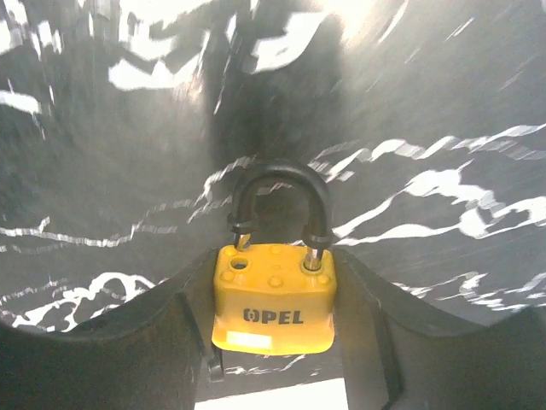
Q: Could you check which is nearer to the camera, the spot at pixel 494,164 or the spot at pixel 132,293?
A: The spot at pixel 494,164.
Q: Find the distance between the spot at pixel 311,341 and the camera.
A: Approx. 134 millimeters.
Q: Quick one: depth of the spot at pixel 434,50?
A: Approx. 132 millimeters.
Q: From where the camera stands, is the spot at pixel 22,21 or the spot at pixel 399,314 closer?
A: The spot at pixel 399,314.
